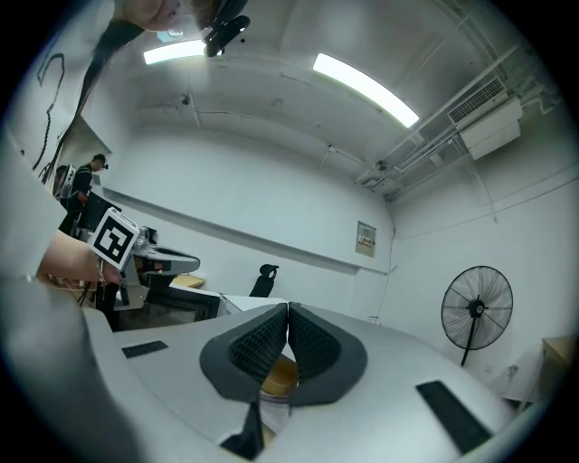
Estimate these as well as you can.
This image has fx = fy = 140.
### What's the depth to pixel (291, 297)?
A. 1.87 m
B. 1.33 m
A

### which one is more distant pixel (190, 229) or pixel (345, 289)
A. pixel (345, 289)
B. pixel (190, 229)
A

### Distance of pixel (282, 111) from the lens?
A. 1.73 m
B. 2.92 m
A

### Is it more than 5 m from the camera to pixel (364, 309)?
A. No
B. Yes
A

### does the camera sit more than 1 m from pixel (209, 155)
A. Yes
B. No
A

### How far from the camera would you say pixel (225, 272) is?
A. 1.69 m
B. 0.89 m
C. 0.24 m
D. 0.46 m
A

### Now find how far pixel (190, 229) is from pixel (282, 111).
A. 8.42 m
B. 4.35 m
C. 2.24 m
C

